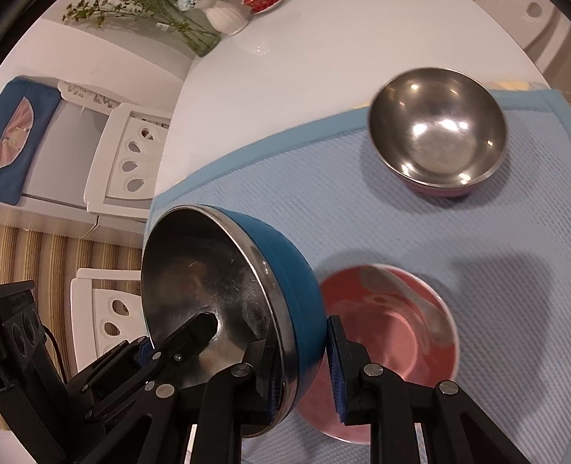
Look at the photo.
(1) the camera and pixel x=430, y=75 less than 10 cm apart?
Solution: no
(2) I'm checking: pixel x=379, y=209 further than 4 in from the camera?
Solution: yes
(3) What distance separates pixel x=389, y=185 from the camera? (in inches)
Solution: 8.9 in
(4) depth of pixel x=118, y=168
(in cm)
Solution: 51.8 cm
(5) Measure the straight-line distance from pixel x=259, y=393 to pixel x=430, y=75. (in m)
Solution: 0.243 m
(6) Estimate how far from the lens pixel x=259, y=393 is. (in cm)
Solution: 6.7 cm
